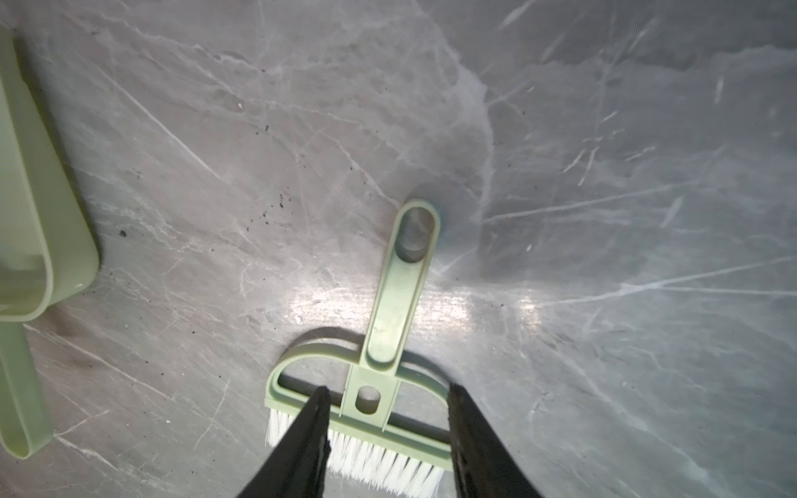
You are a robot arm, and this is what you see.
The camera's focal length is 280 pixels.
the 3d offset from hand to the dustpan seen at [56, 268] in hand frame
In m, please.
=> left by 0.158, up by 0.016, forward by 0.055
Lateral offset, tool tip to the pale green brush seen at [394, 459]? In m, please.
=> right by 0.005
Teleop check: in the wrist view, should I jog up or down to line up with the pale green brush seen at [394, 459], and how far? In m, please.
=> down by 0.094
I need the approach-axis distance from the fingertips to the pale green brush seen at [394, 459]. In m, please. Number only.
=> 0.032
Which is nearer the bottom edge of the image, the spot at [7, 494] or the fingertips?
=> the spot at [7, 494]
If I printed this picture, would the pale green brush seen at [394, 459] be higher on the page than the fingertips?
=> no
